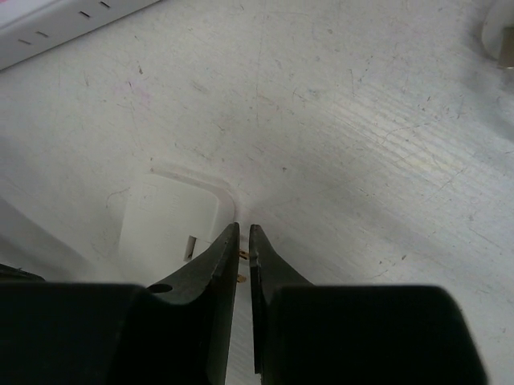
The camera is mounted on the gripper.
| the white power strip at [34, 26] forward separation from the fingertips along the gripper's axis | 0.086 m |
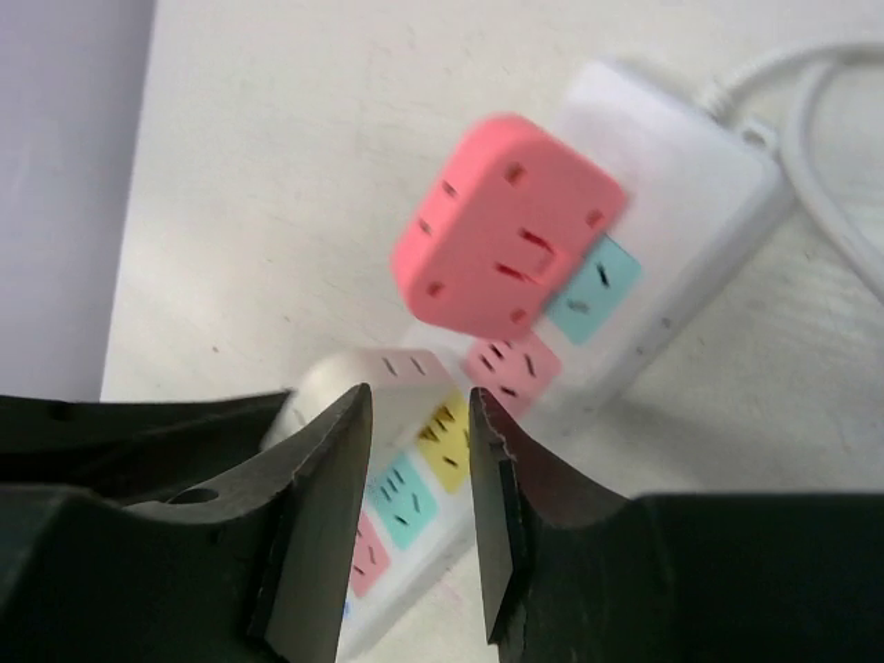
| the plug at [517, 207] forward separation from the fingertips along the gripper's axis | 0.043 m |
